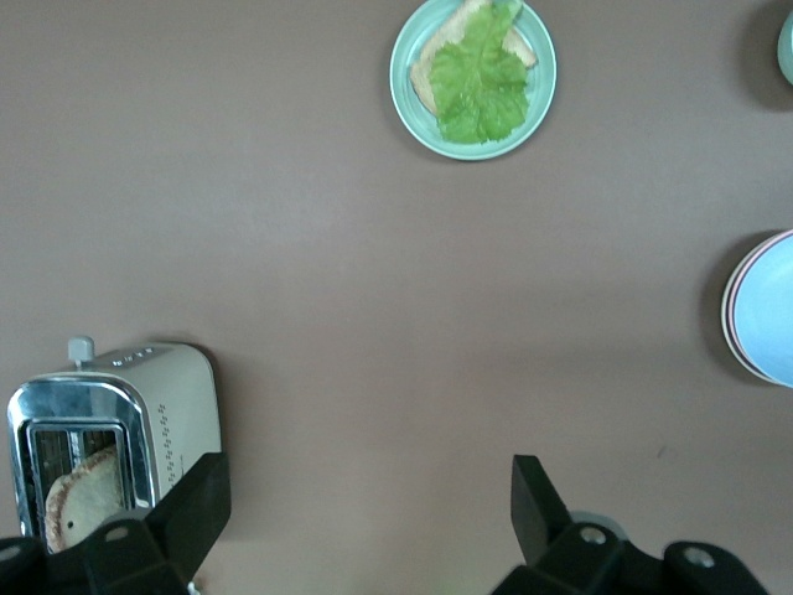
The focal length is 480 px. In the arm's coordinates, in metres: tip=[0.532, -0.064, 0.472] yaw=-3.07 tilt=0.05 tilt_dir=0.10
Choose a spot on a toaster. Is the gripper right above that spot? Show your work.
Toaster: pixel (139, 403)
Spot straight below the gripper: (411, 317)
Error right in the image ~ -0.274 m
Error up in the image ~ -0.064 m
Image right, in the arm's axes = (cos(yaw), sin(yaw)) = (cos(-3.07), sin(-3.07)) = (-0.997, -0.072)
Image up, in the arm's axes = (-sin(yaw), cos(yaw)) = (0.072, -0.997)
Move = error right * image right + error up * image up = -0.274 * (-0.997, -0.072) + (-0.064) * (0.072, -0.997) = (0.269, 0.084) m
Goal = tip + move = (0.532, -0.064) + (0.269, 0.084) = (0.801, 0.020) m
Length of the move = sqrt(0.269**2 + 0.084**2) = 0.282 m
Lined up (within 0.02 m)? 0.282 >= 0.02, so no
